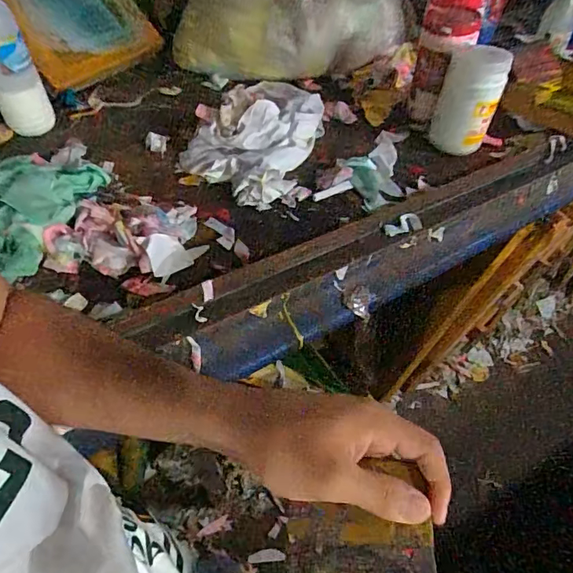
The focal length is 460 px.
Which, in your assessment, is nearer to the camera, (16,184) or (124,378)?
(124,378)

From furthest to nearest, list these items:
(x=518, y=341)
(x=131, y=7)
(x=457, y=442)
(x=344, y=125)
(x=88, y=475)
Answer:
(x=518, y=341), (x=457, y=442), (x=131, y=7), (x=344, y=125), (x=88, y=475)

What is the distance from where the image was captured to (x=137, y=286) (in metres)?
0.630

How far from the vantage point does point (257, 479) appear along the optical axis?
0.273 meters

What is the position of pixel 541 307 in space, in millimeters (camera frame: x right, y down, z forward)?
(1084, 91, 1907)

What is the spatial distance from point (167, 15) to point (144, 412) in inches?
44.91

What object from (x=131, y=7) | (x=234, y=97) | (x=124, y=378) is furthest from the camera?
(x=131, y=7)

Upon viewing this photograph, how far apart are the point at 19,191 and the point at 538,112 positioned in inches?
36.11

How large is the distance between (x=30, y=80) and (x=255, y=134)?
40.1 cm

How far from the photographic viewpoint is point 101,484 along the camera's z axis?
0.376 meters

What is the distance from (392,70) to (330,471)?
90.8cm

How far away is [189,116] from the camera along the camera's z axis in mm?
881

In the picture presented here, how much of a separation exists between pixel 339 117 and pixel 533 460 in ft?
4.050

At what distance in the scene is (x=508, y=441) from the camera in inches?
59.88

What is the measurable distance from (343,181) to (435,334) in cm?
65.1

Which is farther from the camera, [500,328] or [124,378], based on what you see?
[500,328]

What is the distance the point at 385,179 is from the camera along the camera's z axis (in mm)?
802

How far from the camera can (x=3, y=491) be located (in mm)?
249

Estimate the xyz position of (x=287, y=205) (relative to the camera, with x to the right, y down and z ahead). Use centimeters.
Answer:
(0.2, -12.9, 74.3)

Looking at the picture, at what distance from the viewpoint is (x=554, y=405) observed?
1.601m

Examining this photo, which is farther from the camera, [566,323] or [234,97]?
[566,323]

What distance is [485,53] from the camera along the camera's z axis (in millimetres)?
748

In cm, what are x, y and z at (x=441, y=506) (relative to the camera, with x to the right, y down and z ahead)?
(9.4, 13.4, 27.0)
